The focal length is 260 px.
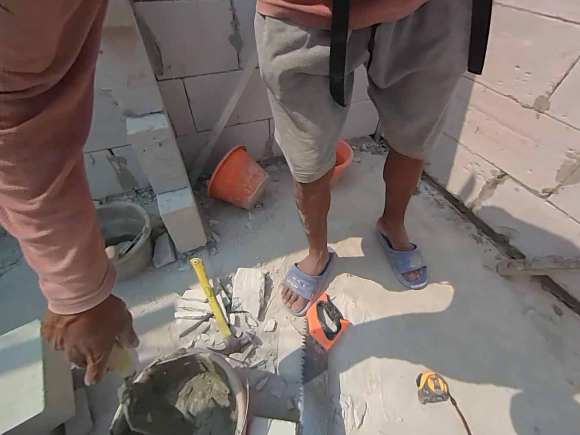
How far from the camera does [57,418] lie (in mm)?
505

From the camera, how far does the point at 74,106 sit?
269 mm

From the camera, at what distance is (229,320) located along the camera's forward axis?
73.3 cm

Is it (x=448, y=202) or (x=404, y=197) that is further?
(x=448, y=202)

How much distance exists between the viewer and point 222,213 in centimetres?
104.8

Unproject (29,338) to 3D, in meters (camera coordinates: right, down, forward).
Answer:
(-0.536, 0.250, 0.538)

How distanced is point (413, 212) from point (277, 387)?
863mm

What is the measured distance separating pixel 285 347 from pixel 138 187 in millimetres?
845

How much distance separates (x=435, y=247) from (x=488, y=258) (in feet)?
0.578

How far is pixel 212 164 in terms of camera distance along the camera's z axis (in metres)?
1.102

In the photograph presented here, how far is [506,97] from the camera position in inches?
31.97

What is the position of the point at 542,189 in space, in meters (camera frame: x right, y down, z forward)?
(0.761, -0.084, 0.788)

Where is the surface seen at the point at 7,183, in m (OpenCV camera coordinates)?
(-0.267, -0.032, 0.247)

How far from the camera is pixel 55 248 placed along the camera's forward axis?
0.287 metres

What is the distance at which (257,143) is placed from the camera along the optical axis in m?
1.137

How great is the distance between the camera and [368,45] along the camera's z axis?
40.5 centimetres

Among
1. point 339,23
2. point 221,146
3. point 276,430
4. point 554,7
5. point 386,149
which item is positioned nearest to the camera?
point 339,23

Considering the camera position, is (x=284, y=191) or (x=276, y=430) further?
(x=284, y=191)

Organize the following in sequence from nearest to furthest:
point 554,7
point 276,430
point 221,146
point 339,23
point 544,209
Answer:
point 339,23 < point 276,430 < point 554,7 < point 544,209 < point 221,146

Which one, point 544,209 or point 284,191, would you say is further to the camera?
point 284,191

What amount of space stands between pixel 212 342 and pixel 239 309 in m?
0.112

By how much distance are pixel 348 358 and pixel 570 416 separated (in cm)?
53.0

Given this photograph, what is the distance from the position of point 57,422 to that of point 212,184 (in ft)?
2.300
